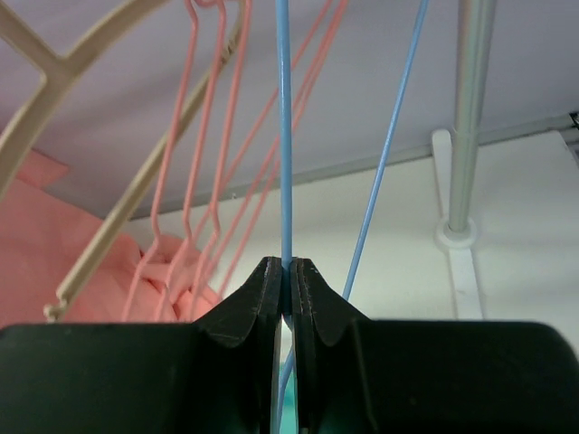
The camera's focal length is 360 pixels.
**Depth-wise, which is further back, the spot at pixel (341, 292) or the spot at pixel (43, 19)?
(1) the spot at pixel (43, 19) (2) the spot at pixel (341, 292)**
2

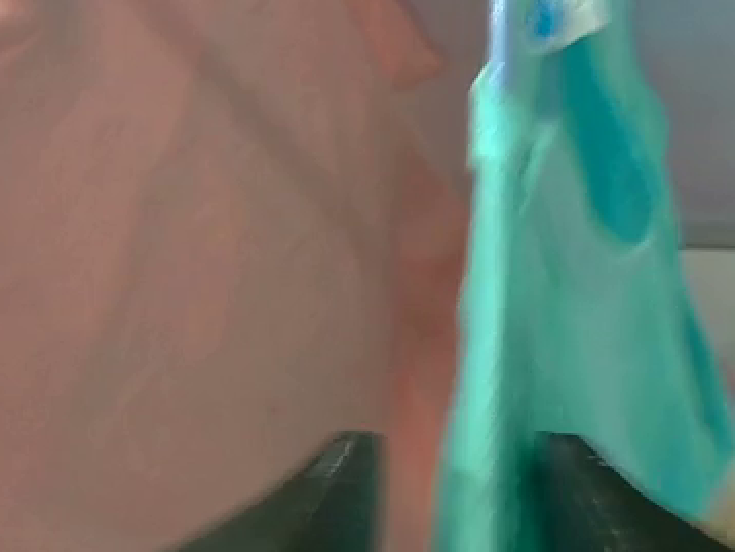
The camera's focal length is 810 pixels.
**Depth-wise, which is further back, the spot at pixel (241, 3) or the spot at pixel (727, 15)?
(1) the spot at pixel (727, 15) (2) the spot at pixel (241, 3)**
1

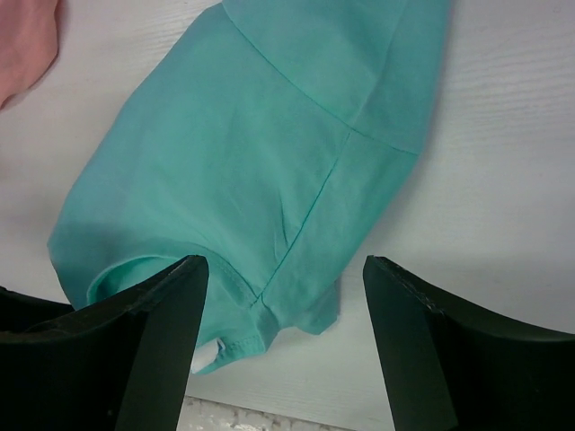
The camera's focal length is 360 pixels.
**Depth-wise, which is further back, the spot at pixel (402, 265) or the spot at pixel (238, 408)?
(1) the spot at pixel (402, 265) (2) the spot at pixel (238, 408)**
2

